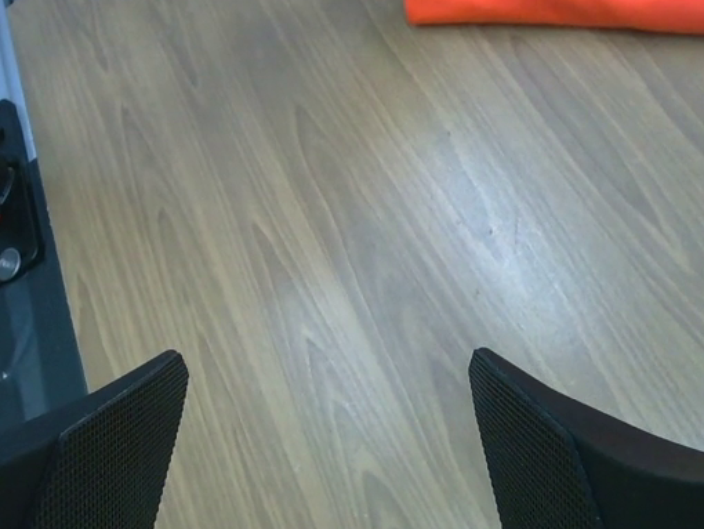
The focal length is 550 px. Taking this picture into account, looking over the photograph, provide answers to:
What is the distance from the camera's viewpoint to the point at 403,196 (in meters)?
0.36

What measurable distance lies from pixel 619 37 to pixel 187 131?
317 mm

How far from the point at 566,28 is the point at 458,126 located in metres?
0.09

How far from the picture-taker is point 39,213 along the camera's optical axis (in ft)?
1.60

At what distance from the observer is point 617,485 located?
6.8 centimetres

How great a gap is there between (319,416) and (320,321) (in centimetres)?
6.1

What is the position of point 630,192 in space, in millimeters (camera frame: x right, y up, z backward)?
(155, 40, -307)

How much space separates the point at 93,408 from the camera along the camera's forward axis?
10.0 cm

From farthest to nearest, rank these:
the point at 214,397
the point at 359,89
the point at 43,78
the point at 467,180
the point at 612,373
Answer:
the point at 43,78, the point at 359,89, the point at 214,397, the point at 467,180, the point at 612,373

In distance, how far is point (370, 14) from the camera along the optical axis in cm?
41.1

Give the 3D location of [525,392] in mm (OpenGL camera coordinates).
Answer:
(34, -25, -107)

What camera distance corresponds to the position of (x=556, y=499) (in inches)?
3.47

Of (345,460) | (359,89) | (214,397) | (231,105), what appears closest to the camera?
(345,460)

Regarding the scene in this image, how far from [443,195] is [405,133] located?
0.180 ft

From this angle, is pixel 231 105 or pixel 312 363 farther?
pixel 231 105

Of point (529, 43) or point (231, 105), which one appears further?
point (231, 105)

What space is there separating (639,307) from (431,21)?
0.23 metres

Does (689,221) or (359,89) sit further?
(359,89)

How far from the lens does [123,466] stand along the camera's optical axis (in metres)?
0.11

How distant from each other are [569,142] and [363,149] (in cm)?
13.2

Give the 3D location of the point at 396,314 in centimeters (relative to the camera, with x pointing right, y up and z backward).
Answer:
(2.8, -3.1, -33.8)

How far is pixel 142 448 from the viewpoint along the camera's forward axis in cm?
11.6

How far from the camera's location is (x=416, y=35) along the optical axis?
390 millimetres
